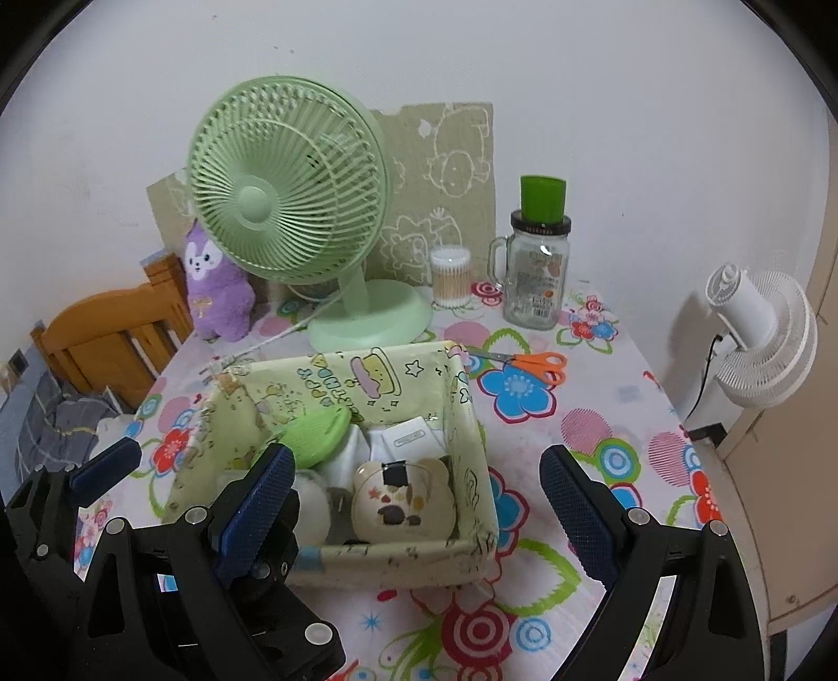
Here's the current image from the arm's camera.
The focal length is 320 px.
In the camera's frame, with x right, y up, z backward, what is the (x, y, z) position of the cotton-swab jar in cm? (4.4, 13.0, -41.4)
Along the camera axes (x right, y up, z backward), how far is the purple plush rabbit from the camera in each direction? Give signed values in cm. (-29.1, 9.0, -41.8)
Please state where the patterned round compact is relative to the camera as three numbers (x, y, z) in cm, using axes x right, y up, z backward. (-0.9, -9.9, -21.1)
